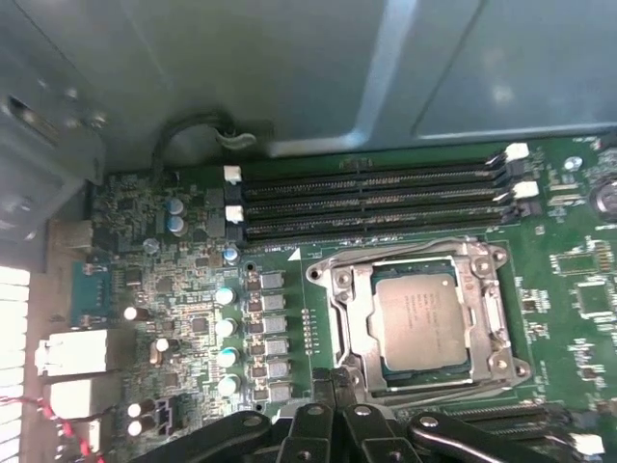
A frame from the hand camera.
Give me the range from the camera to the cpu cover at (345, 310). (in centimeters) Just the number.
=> 18.2
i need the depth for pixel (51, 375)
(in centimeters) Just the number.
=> 15.2
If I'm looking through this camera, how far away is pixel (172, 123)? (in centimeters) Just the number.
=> 16.5
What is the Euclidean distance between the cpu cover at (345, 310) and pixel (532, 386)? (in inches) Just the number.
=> 3.8
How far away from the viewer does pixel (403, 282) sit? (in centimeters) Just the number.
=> 18.2
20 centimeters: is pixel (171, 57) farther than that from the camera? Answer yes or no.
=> no
